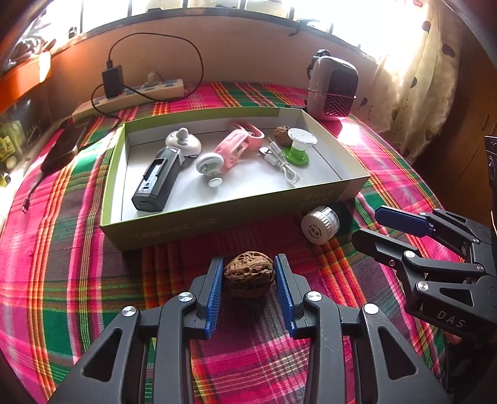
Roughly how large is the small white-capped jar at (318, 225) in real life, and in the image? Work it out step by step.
Physical size ≈ 3.1 cm
Edges: (305, 237), (335, 213)
Size in the image = √((335 - 305)² + (237 - 213)²) = 38 px
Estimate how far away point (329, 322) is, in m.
0.06
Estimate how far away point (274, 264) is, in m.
0.11
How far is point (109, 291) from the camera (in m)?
0.10
